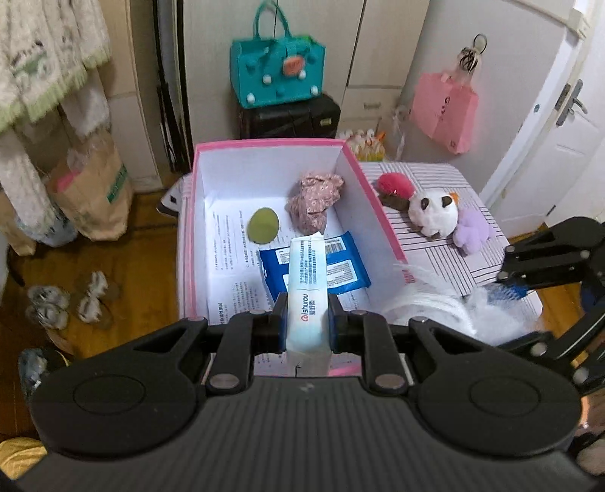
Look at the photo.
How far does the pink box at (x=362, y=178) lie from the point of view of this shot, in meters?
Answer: Somewhere near 0.339 meters.
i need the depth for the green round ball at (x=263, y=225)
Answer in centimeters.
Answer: Its depth is about 36.5 centimeters.
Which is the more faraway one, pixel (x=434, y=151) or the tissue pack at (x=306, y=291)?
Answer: Pixel (x=434, y=151) is further.
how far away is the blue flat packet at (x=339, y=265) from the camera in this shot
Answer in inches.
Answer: Maybe 14.0 inches.
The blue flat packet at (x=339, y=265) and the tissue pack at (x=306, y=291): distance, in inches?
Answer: Roughly 8.6 inches in a straight line.
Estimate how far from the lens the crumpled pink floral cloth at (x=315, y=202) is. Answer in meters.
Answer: Close to 0.343 meters.
